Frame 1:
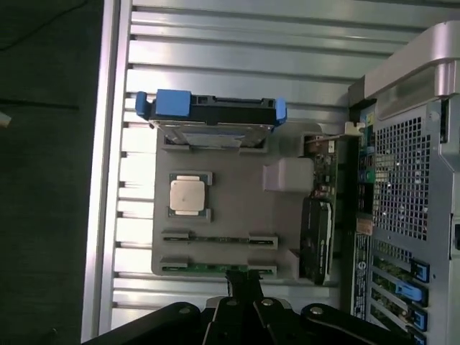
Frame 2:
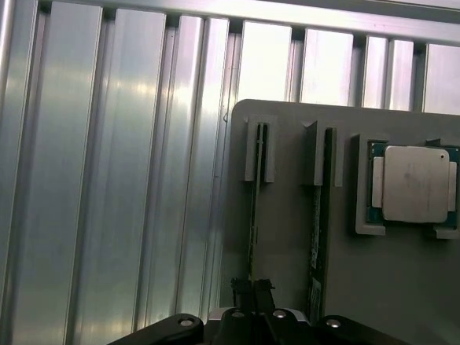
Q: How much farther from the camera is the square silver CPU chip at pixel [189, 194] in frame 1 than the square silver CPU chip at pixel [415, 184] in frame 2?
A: 0.19 m
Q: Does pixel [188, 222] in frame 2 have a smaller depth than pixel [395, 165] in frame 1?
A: Yes
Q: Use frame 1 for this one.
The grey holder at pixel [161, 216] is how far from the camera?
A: Around 0.37 m
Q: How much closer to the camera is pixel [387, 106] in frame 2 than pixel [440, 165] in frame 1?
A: 0.03 m
